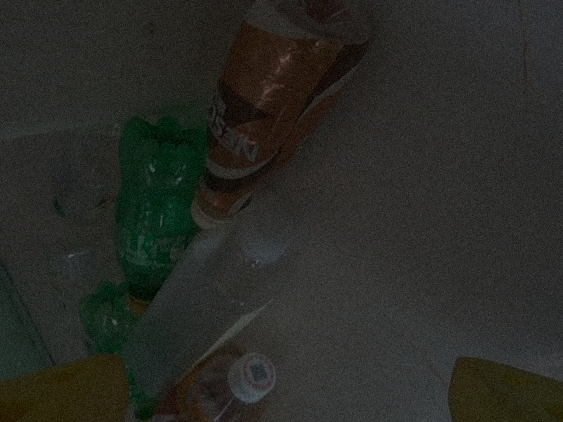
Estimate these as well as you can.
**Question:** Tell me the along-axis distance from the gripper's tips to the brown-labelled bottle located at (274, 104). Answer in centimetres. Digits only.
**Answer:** 12.6

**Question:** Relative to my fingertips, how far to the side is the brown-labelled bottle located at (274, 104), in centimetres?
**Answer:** 0.6 left

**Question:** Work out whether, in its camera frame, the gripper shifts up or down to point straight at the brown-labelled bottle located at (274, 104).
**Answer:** up

